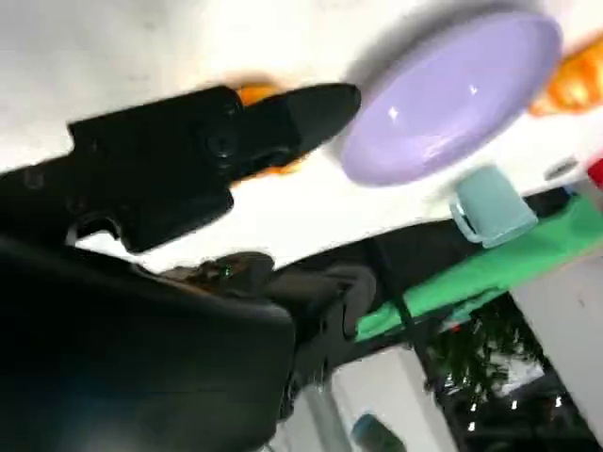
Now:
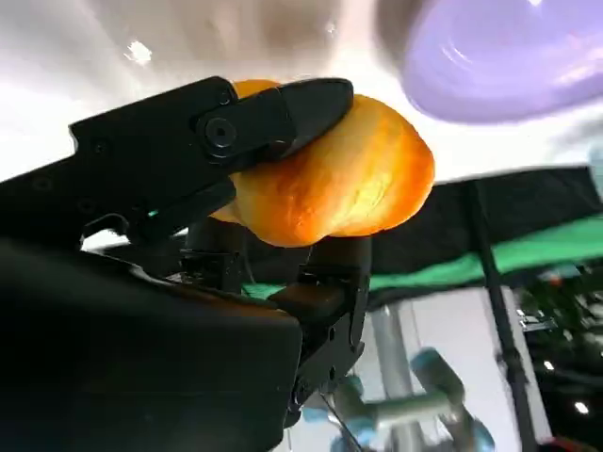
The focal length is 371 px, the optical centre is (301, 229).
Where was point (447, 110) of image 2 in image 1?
[365, 174]
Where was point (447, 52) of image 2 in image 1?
[361, 139]
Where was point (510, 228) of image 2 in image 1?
[412, 278]
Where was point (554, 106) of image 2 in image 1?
[423, 170]
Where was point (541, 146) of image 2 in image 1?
[421, 203]
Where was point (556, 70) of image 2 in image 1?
[419, 149]
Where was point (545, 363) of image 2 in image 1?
[469, 425]
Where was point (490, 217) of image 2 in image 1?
[396, 271]
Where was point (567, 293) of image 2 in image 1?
[469, 348]
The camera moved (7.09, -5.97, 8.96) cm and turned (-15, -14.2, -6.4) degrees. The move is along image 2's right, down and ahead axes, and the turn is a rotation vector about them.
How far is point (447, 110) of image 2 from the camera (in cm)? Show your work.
Match in image 1: (365, 174)
Lens distortion: small
Without the rotation = (365, 174) rotated by (15, 14.2, 6.4) degrees = (489, 73)
Parallax in x = 489 - 447 = 42 px
Pixels from centre = 489 - 301 = 188 px
Depth = (focal length · move right - pixels from centre · move ahead) / parallax = (371 · 7.09 - 188 · 8.96) / 42 = (2630.39 - 1684.48) / 42 = 945.91 / 42 = 22.5 cm
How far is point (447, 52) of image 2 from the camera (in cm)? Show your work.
Match in image 1: (361, 139)
Lens distortion: small
Without the rotation = (361, 139) rotated by (15, 14.2, 6.4) degrees = (493, 28)
Parallax in x = 493 - 447 = 46 px
Pixels from centre = 493 - 301 = 192 px
Depth = (focal length · move right - pixels from centre · move ahead) / parallax = (371 · 7.09 - 192 · 8.96) / 46 = (2630.39 - 1720.32) / 46 = 910.07 / 46 = 19.8 cm
